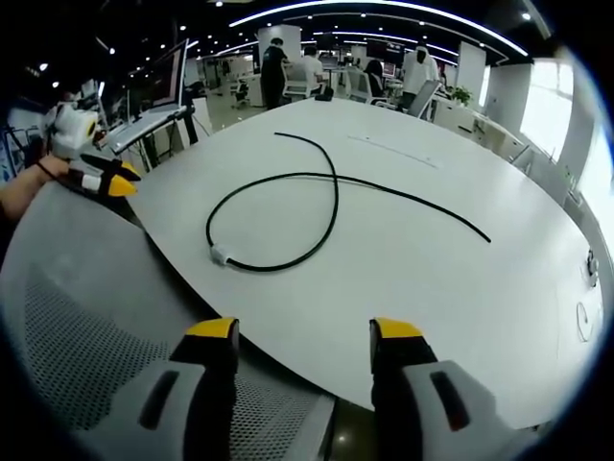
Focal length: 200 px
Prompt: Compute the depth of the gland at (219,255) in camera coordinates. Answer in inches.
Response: 10.3 inches

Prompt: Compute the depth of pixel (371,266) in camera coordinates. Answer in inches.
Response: 10.3 inches

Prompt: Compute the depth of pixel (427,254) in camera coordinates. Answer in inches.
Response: 10.7 inches

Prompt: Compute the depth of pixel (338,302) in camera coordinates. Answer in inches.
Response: 9.0 inches

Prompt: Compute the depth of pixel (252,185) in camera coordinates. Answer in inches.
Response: 15.4 inches

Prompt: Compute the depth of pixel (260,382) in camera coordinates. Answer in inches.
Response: 6.1 inches

